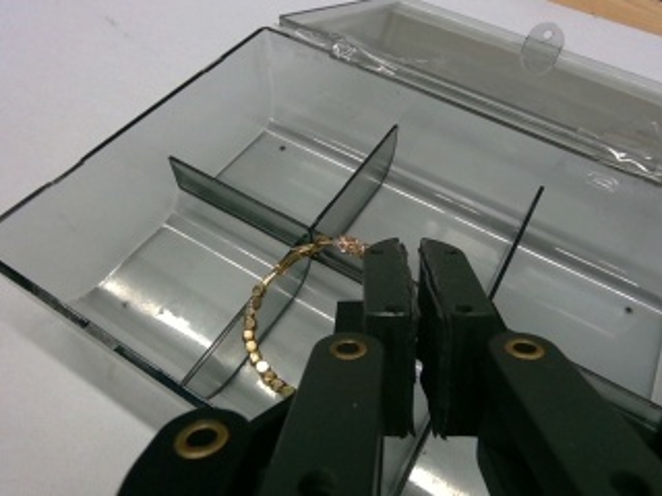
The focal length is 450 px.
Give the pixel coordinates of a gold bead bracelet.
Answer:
(253,331)

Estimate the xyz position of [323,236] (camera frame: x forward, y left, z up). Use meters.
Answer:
(0.146, 0.002, 0.004)

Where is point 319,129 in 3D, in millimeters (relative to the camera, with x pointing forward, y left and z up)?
(192, 4, 51)

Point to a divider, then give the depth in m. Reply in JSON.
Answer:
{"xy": [245, 205], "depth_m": 0.155}

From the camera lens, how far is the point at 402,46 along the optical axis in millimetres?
238

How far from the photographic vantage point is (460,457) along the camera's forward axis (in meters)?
0.12

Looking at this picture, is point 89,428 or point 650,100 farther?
point 650,100

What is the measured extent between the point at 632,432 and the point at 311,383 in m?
0.04

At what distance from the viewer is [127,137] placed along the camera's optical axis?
0.470 ft

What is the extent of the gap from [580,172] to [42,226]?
0.16m

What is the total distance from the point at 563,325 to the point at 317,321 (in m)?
0.08

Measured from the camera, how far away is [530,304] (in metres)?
0.15

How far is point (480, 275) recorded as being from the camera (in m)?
0.16

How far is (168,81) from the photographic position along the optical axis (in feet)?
0.74

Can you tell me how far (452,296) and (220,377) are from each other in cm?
8.0

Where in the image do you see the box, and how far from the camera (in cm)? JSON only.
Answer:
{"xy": [69, 222], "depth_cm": 13.9}

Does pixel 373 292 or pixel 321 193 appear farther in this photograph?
pixel 321 193

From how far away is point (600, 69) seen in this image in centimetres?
22.5

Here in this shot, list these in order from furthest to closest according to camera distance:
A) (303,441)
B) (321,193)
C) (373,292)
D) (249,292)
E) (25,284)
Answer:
(321,193) → (249,292) → (25,284) → (373,292) → (303,441)

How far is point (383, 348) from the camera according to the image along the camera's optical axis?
0.231 feet
